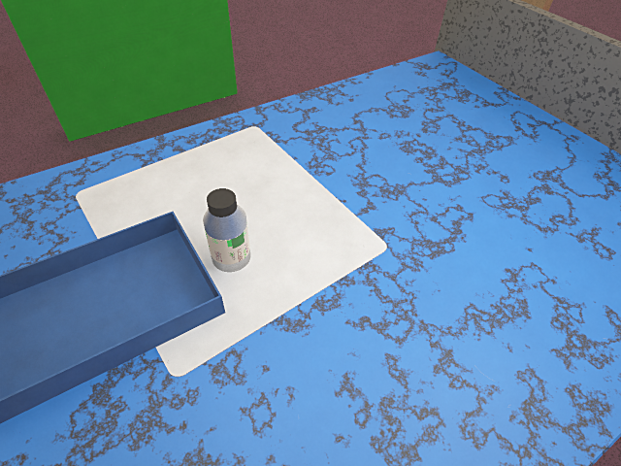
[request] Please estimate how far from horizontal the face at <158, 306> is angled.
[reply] 0 deg.
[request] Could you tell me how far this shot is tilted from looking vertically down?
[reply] 42 deg.
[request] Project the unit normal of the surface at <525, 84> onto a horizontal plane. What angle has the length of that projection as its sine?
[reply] 90 deg.
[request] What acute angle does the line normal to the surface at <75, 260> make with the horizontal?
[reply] 0 deg.
